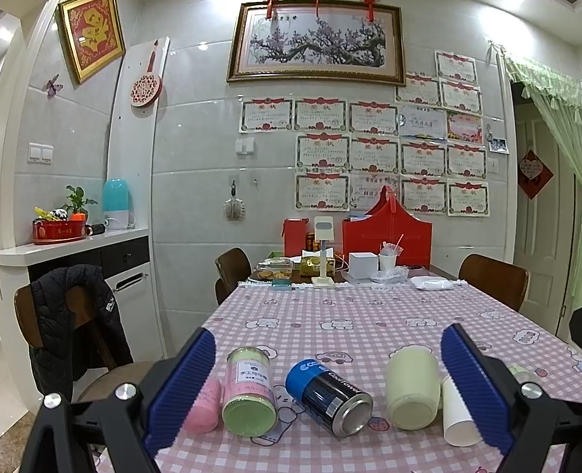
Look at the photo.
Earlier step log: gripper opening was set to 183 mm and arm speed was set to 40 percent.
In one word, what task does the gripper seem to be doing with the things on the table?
Grasping

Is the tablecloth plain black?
No, the tablecloth has a pink and white check pattern.

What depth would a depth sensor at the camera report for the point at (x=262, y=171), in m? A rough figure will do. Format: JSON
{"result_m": 1.5}

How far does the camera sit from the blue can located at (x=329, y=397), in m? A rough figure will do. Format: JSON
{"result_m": 0.3}

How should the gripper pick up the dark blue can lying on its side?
Close the fingers gently across its curved sides so that it doesn't roll away or get dented.

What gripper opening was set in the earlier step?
183 mm

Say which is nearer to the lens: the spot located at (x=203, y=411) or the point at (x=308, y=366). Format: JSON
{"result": "spot located at (x=203, y=411)"}

